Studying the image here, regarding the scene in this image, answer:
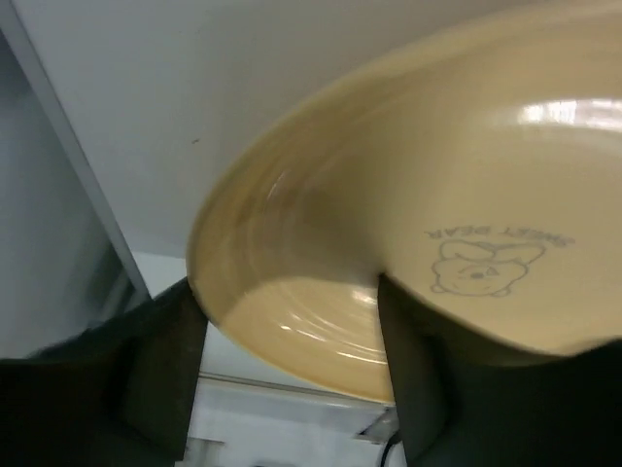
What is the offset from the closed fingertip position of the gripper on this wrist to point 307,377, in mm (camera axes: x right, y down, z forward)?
(3, 49, 29)

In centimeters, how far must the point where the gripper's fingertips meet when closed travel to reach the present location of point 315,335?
3.3

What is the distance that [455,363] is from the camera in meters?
0.070

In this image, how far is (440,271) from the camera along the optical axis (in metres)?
0.138

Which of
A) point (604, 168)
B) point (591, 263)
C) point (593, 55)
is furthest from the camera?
point (591, 263)

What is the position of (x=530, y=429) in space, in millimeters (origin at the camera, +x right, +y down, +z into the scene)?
(30, 27, 53)

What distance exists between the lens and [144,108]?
0.330ft

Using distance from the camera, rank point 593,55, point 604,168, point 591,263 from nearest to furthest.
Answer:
point 593,55
point 604,168
point 591,263

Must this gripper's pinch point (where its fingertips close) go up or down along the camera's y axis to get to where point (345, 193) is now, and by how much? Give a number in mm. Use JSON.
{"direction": "up", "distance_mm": 30}

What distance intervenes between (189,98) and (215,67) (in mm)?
13

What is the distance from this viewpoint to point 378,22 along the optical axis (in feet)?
0.250

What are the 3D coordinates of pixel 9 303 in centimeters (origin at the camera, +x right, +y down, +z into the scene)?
(-17.9, 4.0, 22.1)

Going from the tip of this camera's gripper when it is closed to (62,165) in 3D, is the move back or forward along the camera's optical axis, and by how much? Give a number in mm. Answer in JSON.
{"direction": "forward", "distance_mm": 59}

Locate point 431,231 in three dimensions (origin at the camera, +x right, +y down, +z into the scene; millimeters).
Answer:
(37, -1, 120)

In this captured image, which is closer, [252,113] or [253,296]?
[252,113]

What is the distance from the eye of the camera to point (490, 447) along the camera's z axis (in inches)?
2.48

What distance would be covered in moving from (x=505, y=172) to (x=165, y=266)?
0.453ft

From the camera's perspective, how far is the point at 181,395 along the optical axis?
0.110 m

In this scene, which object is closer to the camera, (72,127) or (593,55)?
(593,55)

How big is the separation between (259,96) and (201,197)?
0.046m

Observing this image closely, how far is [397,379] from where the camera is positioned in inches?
4.59

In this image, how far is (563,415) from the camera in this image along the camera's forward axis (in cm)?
4.6

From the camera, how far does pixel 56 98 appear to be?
10.3 centimetres

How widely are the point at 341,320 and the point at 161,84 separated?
112mm

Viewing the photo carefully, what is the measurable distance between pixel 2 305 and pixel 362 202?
22.5 cm

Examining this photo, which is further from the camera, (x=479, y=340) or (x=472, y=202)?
(x=472, y=202)
